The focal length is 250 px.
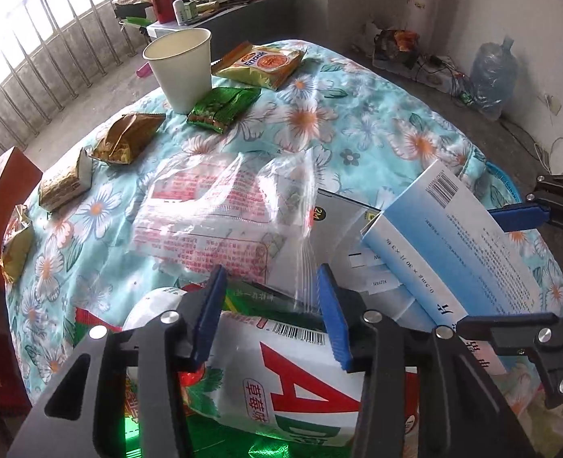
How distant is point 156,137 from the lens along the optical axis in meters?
0.229

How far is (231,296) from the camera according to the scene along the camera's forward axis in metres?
0.134

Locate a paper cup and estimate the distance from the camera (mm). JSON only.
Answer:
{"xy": [182, 67], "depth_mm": 185}

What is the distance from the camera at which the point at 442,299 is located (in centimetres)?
10.4

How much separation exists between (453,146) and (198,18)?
907mm

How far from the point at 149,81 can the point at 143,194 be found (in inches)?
55.21

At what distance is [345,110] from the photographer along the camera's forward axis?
22.0 cm

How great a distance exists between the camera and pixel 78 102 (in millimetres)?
1167

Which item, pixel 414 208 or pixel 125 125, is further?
pixel 125 125

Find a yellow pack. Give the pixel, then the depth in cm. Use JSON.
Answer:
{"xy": [259, 63], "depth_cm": 25.0}

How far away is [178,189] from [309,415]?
152 millimetres

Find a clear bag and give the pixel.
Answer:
[227, 211]

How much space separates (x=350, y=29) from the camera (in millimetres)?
988

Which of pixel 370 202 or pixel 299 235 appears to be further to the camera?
pixel 370 202

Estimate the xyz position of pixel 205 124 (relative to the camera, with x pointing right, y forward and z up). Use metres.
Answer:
(-0.075, 0.222, 0.102)

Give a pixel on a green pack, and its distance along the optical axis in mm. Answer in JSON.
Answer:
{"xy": [222, 110], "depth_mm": 221}

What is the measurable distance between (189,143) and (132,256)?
0.119 meters

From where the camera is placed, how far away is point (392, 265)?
0.126m

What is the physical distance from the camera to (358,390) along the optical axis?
0.086 metres

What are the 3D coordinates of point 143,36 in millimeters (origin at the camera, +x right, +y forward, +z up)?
(-1100, 1303, 1512)

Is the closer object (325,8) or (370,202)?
(370,202)
